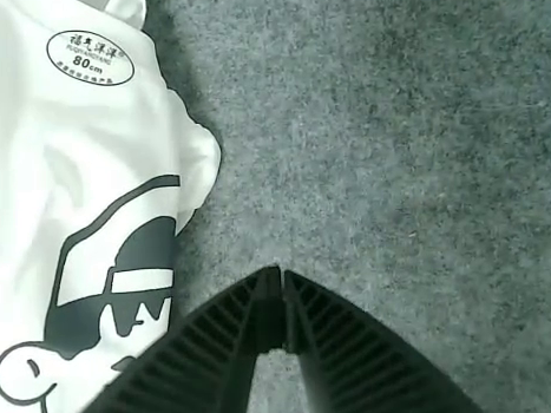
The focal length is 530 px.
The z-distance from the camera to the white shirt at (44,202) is 19.3 cm.
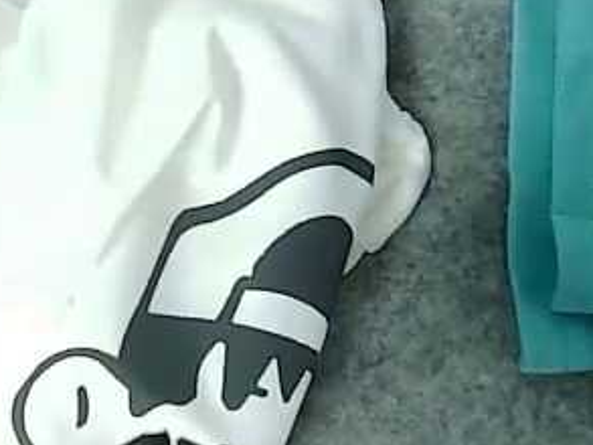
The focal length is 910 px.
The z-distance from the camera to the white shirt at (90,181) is 17.9 cm.
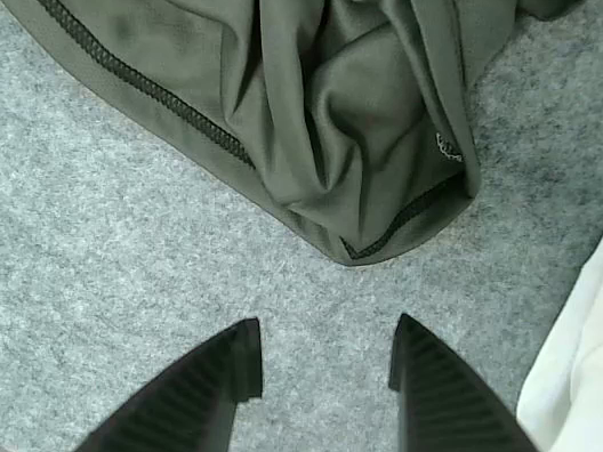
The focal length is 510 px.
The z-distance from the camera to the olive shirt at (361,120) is 18.5 cm.
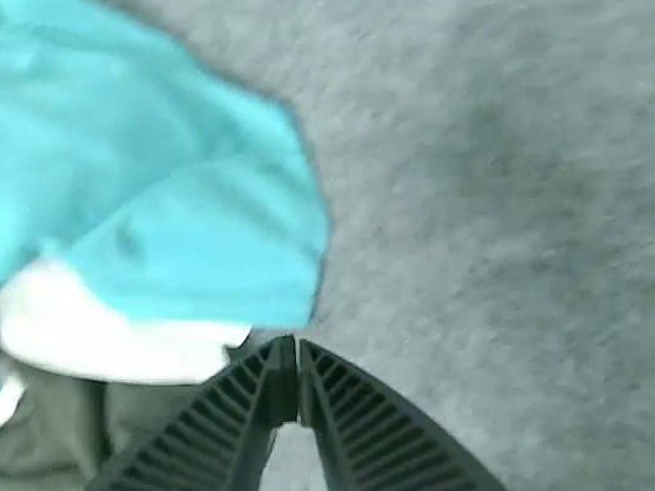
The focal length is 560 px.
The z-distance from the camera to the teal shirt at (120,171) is 22.8 cm.
